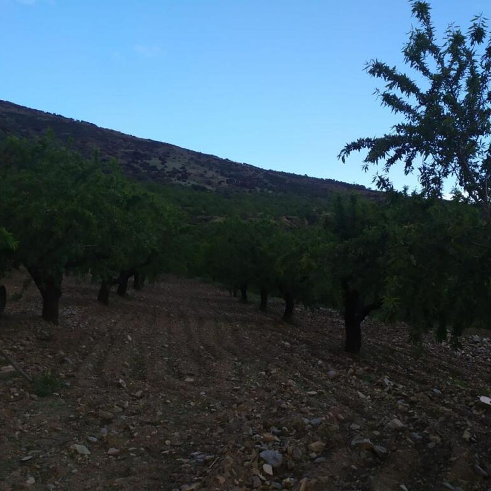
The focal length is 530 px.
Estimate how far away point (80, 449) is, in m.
7.004
